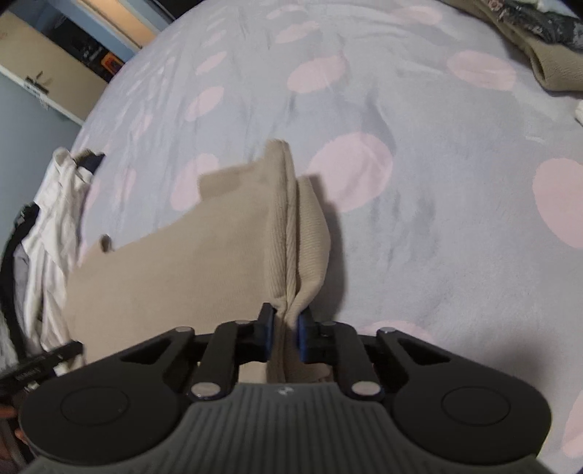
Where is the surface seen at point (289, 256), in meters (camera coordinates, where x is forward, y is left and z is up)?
(0.135, -0.001, -0.006)

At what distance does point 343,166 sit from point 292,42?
0.845 ft

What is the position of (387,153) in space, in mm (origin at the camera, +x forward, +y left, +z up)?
(188, -76, 68)

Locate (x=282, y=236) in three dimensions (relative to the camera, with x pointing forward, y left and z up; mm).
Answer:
(139, 3, 4)

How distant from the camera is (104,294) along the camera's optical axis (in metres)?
0.236

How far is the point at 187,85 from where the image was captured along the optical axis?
0.411m

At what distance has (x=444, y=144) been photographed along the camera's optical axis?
167 mm

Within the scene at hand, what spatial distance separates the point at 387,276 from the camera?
0.160m

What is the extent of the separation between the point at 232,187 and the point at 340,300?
0.367ft

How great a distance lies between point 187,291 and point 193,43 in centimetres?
69.1

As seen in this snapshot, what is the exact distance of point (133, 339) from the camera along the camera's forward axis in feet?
0.654

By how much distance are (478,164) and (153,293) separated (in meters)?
0.270

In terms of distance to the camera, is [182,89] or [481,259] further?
[182,89]

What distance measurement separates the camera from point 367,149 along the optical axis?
19.6 cm

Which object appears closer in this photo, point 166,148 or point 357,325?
point 357,325

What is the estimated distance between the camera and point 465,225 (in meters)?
0.145

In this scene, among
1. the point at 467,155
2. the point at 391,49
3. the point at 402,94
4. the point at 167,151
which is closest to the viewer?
the point at 467,155

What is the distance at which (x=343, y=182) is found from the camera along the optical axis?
0.196 meters

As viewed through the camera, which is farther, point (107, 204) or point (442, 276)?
point (107, 204)

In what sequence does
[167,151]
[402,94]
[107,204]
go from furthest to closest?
[107,204] → [167,151] → [402,94]

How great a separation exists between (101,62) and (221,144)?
421.4cm

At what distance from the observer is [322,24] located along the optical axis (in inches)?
11.86

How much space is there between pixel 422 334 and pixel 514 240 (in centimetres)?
8.4
